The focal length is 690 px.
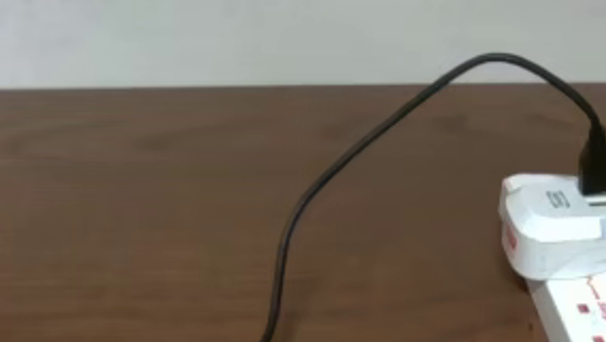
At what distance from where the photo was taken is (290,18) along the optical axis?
1.961 feet

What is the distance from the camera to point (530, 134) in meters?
0.523

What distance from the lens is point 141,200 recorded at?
46.7 centimetres

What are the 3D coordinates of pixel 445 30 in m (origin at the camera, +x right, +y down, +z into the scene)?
(0.126, -0.123, 0.597)

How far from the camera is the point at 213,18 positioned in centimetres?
60.0

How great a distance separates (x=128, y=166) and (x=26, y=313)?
15.5 centimetres

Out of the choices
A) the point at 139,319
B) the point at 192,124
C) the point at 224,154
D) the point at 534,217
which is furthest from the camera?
the point at 192,124

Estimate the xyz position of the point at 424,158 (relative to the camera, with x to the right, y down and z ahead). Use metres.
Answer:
(0.089, -0.009, 0.497)

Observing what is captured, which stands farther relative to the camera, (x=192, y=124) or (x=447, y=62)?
(x=447, y=62)

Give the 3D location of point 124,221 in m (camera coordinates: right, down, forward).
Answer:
(-0.109, 0.032, 0.448)

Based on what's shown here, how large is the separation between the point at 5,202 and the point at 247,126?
17.9 centimetres

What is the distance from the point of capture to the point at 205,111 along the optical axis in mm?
584

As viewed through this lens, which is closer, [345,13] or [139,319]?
[139,319]

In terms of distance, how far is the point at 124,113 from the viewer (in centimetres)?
58.9

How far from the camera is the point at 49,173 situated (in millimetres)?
505

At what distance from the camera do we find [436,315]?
351mm

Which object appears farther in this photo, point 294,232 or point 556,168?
point 556,168

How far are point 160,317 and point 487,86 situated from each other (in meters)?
0.376

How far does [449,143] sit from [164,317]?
25.5 cm

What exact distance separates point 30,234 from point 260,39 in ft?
0.852

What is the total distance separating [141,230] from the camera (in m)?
0.437

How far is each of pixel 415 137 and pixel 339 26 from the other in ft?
0.434

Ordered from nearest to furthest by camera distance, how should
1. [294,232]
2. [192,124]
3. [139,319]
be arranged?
[139,319], [294,232], [192,124]
